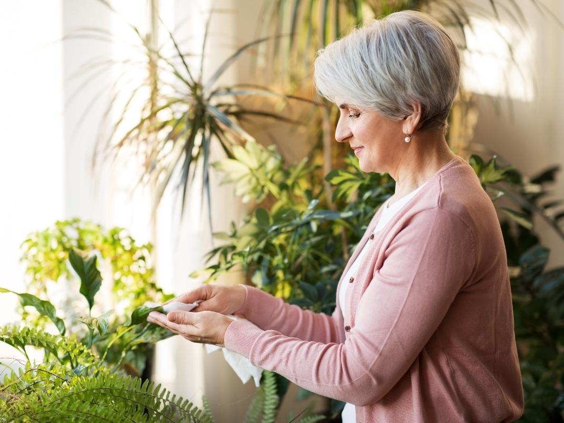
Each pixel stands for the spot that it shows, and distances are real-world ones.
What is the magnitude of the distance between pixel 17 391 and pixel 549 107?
3102 mm

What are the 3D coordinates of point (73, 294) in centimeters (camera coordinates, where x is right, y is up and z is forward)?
(-75, -30, 217)

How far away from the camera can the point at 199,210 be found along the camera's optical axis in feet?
7.54

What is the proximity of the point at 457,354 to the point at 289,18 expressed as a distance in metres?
2.14

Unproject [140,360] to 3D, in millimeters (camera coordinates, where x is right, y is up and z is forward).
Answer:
(-438, -460, 1875)

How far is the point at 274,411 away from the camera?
141cm

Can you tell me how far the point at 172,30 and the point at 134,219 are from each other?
0.76 m

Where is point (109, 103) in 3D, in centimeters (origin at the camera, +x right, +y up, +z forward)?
(-65, 40, 227)

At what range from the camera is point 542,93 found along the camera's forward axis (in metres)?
3.37

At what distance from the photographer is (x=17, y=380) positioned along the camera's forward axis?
3.55 feet

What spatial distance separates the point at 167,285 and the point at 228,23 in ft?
3.38

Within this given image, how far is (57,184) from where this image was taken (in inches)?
91.0

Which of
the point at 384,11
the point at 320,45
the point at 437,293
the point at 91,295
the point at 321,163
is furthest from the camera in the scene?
the point at 321,163

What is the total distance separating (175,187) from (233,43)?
0.74m

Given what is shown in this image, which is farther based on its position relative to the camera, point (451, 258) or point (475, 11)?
point (475, 11)

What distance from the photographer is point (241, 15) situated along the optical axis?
2.44 meters

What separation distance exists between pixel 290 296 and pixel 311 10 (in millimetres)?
953

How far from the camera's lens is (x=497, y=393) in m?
1.12

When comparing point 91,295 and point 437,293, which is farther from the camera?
point 91,295

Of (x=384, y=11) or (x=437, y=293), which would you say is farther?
(x=384, y=11)

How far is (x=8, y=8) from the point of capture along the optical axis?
2129 mm

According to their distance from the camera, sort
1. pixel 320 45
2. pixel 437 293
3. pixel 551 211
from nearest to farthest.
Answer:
pixel 437 293
pixel 320 45
pixel 551 211

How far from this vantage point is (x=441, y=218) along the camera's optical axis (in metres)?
1.04
